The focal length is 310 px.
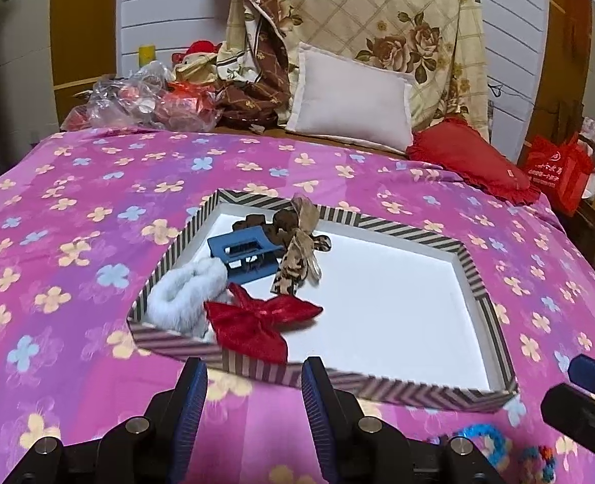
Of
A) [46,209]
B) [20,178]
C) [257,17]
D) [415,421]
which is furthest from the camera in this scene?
[257,17]

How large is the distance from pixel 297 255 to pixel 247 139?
483mm

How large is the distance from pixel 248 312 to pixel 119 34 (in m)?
1.28

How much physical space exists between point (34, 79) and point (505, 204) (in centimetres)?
182.6

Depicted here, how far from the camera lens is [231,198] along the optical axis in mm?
387

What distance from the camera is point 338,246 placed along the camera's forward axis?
37.7cm

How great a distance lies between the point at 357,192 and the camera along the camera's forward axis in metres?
0.51

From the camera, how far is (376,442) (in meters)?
0.07

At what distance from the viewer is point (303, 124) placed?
0.91 m

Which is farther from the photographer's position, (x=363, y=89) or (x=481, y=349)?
(x=363, y=89)

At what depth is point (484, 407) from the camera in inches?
8.16

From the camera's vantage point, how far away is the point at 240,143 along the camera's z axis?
2.195 feet

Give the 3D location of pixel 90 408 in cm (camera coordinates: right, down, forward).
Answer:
(-14.9, 11.8, 16.7)

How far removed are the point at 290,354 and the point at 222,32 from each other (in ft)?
3.72

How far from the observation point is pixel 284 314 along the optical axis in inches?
9.58

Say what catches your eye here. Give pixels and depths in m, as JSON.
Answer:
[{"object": "bed", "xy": [0, 227], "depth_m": 0.322}, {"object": "white scrunchie", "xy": [179, 294], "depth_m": 0.214}, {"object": "striped tray", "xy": [357, 380], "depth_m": 0.198}]

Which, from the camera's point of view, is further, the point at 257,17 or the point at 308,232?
the point at 257,17

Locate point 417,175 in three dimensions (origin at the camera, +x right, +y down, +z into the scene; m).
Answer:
(0.248, -0.141, 0.607)
